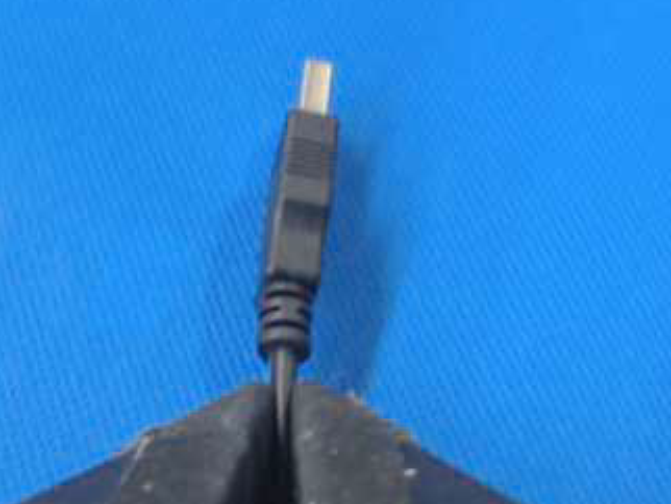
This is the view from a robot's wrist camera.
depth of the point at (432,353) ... 17.3 centimeters
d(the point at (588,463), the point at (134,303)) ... 6.1 centimeters
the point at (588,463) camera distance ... 16.6 centimeters
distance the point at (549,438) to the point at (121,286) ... 5.8 centimeters
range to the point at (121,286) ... 17.6 centimeters
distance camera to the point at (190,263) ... 17.8 centimeters
